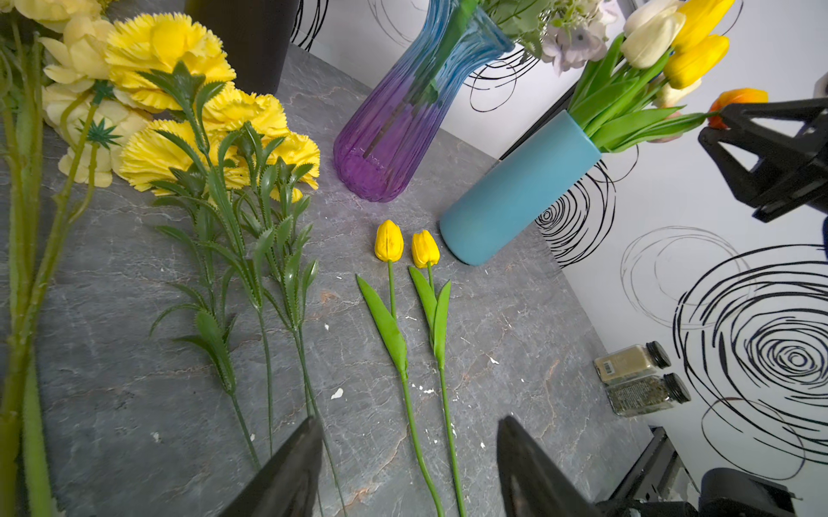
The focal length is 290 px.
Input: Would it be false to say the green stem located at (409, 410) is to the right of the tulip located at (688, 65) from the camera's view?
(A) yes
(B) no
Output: A
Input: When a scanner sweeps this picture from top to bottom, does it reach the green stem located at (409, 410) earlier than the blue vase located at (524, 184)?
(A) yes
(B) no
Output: B
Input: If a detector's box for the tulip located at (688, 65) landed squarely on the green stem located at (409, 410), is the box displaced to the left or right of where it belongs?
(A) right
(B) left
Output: B
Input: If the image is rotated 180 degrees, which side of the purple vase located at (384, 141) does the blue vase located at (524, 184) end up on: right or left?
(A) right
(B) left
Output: B
